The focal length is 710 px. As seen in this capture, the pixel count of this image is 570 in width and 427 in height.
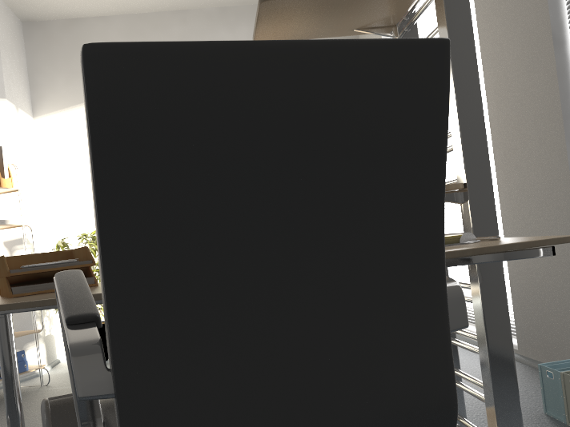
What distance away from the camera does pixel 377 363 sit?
39.3 inches

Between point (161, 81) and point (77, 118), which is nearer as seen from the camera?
point (161, 81)

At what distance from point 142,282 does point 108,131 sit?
190 millimetres

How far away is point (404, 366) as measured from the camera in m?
1.01

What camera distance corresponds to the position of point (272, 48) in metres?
0.88

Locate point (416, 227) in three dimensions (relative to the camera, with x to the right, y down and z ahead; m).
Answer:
(0.19, 0.02, 1.01)

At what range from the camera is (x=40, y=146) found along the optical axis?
6.35 meters

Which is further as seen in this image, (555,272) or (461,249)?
(555,272)

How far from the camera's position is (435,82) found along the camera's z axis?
38.2 inches

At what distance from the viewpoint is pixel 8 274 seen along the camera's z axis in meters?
1.88

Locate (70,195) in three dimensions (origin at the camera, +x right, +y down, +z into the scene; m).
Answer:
(-1.89, -0.16, 6.35)

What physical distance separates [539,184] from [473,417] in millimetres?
1174

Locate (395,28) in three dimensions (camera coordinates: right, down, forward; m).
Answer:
(0.37, -0.62, 2.36)

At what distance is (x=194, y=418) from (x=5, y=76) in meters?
5.30

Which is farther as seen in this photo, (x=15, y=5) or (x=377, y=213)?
(x=15, y=5)

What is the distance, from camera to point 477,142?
188cm

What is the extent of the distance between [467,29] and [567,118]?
1.35m

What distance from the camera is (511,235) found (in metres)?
3.71

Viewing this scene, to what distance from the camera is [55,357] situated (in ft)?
19.9

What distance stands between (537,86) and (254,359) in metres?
2.69

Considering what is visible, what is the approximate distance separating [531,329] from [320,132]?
300cm

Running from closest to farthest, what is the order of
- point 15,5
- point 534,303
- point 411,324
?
point 411,324 → point 534,303 → point 15,5

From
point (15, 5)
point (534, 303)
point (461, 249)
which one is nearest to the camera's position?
point (461, 249)
